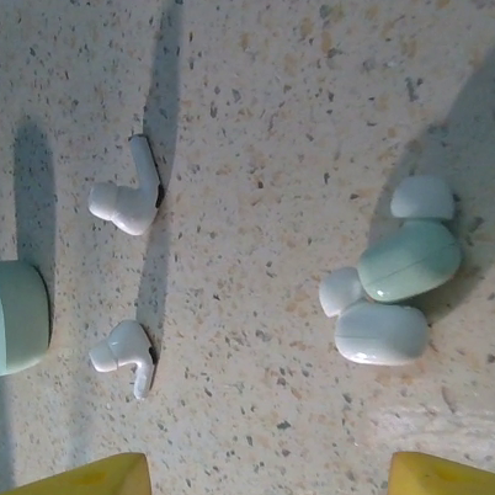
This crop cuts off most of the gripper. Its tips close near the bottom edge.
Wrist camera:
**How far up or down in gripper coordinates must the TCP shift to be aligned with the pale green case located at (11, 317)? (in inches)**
1.4 inches down

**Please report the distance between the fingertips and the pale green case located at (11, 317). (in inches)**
7.1 inches

